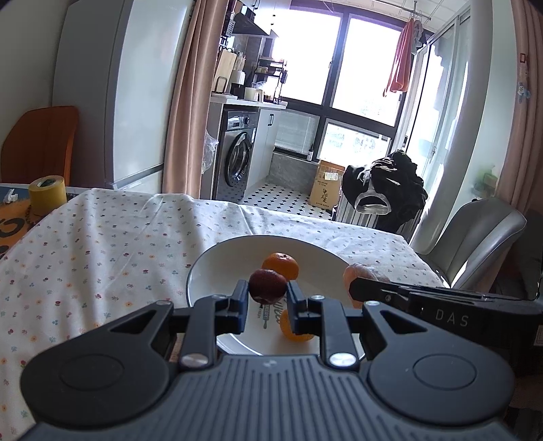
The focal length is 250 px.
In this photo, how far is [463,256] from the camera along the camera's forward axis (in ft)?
2.93

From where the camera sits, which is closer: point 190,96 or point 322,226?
point 322,226

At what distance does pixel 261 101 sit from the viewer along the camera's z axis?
73.00 inches

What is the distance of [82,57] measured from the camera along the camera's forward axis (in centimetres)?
63.4

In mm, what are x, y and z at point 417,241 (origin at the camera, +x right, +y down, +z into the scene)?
(812, 82, 1207)

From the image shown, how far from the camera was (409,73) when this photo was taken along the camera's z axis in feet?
4.92

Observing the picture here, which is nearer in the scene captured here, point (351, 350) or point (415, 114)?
point (351, 350)

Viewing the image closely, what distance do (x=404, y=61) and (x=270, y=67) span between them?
1465mm

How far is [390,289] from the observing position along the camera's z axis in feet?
0.50

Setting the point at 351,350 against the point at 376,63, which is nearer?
the point at 351,350

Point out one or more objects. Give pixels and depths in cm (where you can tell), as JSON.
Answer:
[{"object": "dark red fruit", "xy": [267, 286], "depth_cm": 14.4}, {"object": "white plate", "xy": [210, 268], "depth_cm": 27.3}, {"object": "yellow tape roll", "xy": [47, 194]}]

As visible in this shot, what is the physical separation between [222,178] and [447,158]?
144.7 centimetres

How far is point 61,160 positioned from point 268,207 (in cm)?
178.2

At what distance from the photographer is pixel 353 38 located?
6.747ft

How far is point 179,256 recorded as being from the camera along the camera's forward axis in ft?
1.06

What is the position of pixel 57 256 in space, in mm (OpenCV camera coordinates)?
(-283, 41, 250)

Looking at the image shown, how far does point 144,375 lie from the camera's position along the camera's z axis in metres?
0.05

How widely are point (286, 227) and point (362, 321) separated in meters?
0.38
